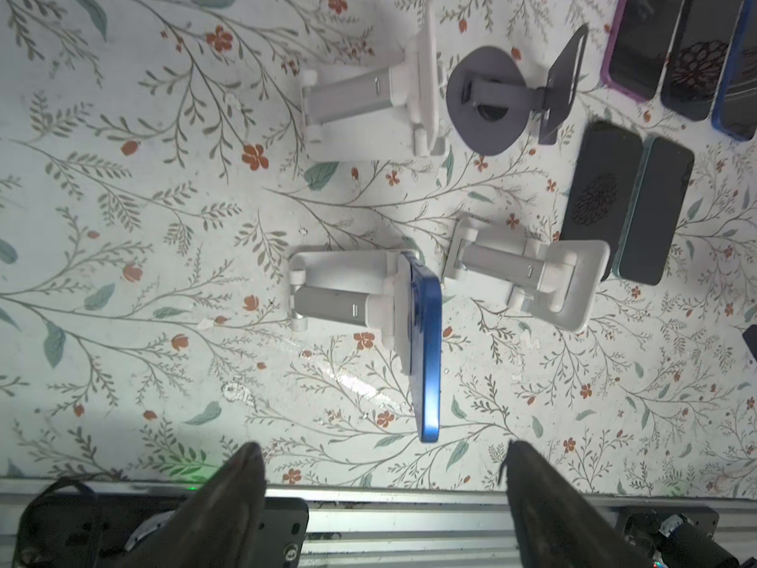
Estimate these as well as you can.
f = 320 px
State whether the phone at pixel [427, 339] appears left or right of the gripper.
right
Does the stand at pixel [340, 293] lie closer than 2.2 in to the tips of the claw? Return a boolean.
false
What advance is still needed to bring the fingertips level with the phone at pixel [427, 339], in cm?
~4.6 cm
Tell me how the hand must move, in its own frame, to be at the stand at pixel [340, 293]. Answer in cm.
3.1 cm to the left, 2.3 cm down, 13.3 cm forward
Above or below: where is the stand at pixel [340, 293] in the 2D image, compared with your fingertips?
above
